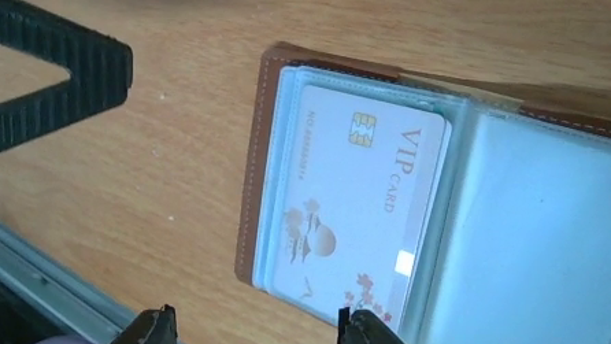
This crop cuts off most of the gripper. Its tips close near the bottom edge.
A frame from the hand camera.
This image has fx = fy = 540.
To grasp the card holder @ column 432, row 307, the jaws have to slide right.
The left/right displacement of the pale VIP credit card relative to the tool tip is 4 cm right.
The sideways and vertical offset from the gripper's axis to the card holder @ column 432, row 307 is 6 cm right and 6 cm down.
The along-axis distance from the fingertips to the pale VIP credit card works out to 10 cm.
